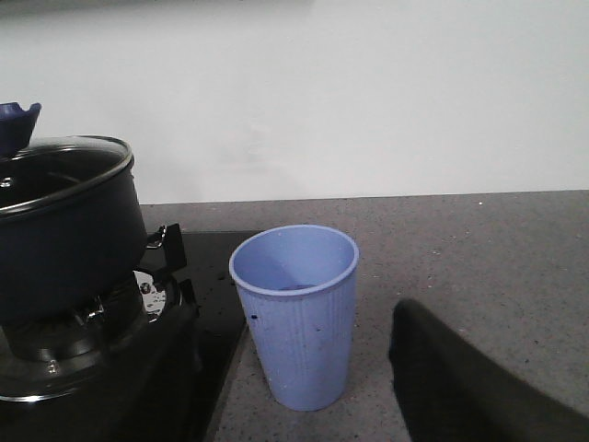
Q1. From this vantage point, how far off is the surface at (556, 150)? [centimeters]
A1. It's 58.4 centimeters away.

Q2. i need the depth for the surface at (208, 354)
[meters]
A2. The camera is 0.359 meters from the surface at (208, 354).

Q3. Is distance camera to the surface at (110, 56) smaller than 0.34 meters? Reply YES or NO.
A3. NO

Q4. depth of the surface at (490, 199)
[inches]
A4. Close to 22.2 inches.

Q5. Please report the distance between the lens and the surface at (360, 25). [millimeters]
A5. It's 542 millimeters away.

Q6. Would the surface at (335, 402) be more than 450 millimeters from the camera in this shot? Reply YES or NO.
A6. NO

